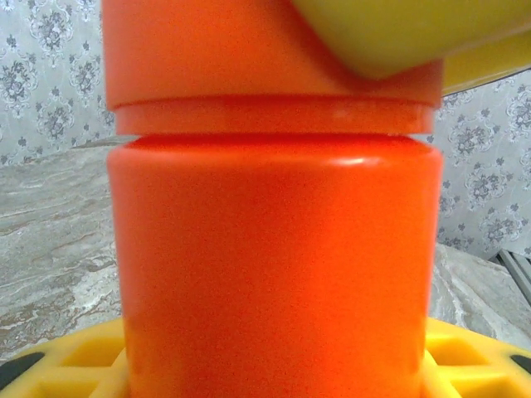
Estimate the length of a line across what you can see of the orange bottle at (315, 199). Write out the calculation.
Physical size ≈ 5.1 cm
Edges: (113, 199), (437, 199)
Size in pixels = 437 - 113 = 324 px
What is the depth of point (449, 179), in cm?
56.4
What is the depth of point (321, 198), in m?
0.042
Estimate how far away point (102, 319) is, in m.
0.258
